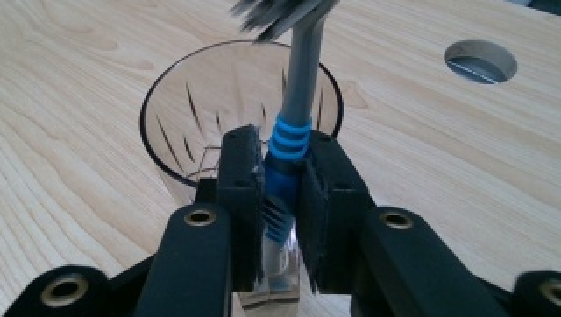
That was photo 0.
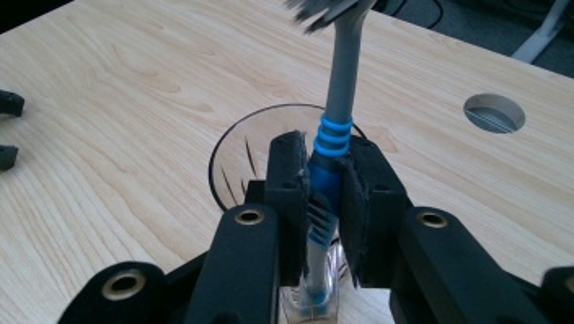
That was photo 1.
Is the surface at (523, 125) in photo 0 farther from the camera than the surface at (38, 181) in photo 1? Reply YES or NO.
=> NO.
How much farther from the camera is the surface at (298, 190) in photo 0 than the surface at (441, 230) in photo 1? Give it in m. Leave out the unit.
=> 0.029
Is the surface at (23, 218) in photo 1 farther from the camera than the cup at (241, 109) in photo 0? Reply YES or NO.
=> YES.
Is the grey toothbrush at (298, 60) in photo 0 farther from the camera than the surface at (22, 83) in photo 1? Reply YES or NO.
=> NO.
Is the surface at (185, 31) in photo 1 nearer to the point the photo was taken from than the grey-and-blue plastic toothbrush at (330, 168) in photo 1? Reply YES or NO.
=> NO.
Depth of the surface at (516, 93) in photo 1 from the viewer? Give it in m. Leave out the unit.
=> 0.319
